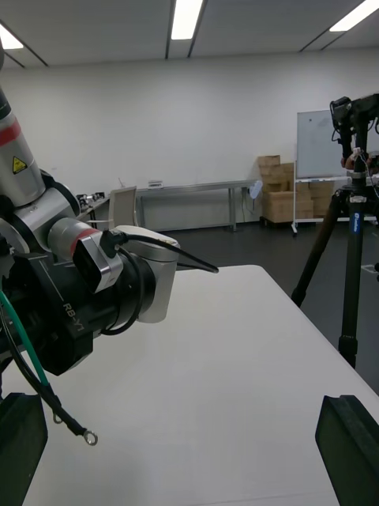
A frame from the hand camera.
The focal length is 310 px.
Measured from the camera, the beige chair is 307.0 cm away.
